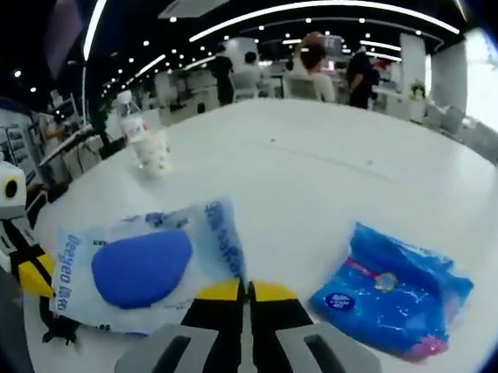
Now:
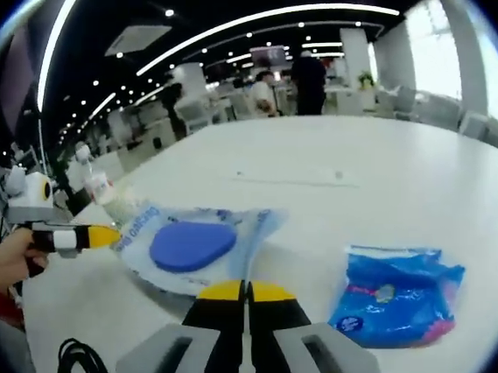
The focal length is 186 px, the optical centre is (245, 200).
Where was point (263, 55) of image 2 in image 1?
[320, 43]
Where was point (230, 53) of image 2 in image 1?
[287, 35]
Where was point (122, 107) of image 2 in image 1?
[171, 69]
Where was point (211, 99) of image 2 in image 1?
[262, 76]
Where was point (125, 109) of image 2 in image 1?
[173, 71]
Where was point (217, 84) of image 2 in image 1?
[270, 63]
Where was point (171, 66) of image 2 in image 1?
[226, 37]
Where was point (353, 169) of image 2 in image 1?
[384, 161]
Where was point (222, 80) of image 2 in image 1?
[276, 59]
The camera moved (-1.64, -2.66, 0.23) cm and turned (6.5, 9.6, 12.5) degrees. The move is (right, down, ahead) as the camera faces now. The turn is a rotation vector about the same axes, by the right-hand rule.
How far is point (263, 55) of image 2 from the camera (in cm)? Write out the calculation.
In image 1: (320, 43)
Lens distortion: too large to triangulate
Depth by eye ≈ 231.4 cm
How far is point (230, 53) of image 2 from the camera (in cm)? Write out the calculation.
In image 1: (287, 35)
Lens distortion: too large to triangulate
Depth by eye ≈ 400.5 cm
